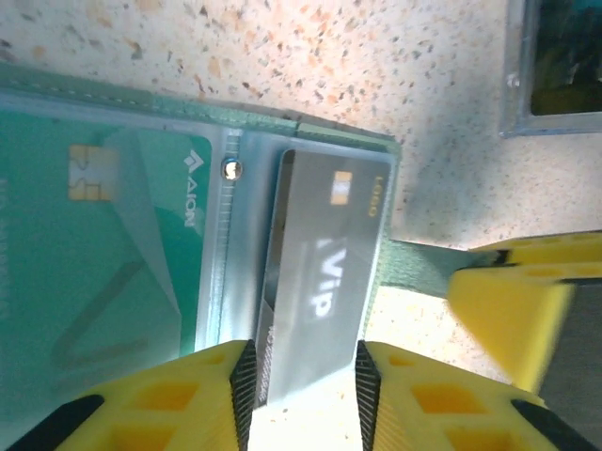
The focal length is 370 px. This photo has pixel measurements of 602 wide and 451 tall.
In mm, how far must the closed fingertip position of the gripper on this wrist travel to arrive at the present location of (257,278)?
28

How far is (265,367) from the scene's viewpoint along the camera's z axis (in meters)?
0.120

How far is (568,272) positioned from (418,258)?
0.054 metres

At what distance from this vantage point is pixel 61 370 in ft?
0.256

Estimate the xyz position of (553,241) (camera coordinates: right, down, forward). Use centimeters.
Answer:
(10.7, 0.7, 15.4)

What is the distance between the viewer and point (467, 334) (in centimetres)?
25.5

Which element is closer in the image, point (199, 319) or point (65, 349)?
point (65, 349)

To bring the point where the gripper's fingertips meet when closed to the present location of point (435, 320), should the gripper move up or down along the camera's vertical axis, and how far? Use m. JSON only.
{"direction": "down", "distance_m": 0.023}

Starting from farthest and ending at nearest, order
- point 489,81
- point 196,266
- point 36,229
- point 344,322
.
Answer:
point 489,81, point 344,322, point 196,266, point 36,229

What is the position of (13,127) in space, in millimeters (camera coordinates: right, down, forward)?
(-51, -17, 64)

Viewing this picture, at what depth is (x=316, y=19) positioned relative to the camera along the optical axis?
11.3 cm

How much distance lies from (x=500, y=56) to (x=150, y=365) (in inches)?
8.50

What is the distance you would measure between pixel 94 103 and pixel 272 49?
0.052 metres

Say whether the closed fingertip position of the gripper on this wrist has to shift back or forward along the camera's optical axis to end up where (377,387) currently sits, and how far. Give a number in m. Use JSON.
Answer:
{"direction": "back", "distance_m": 0.021}

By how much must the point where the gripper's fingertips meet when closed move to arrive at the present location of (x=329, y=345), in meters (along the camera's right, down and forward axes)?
(0.010, 0.012, 0.046)

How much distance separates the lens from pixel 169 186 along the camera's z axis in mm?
85

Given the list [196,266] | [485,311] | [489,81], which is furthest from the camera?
[489,81]

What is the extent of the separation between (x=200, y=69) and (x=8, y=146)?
0.155 ft

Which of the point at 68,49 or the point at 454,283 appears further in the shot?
the point at 454,283

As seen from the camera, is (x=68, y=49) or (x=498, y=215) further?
(x=498, y=215)

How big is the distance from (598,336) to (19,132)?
141mm

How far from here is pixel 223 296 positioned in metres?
0.103

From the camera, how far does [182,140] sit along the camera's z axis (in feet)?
0.278

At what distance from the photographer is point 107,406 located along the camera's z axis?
0.060 metres

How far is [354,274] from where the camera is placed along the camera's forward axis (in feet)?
0.452

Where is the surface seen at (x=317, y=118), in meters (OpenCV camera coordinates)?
(0.006, -0.036, 0.123)

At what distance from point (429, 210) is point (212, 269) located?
0.124m
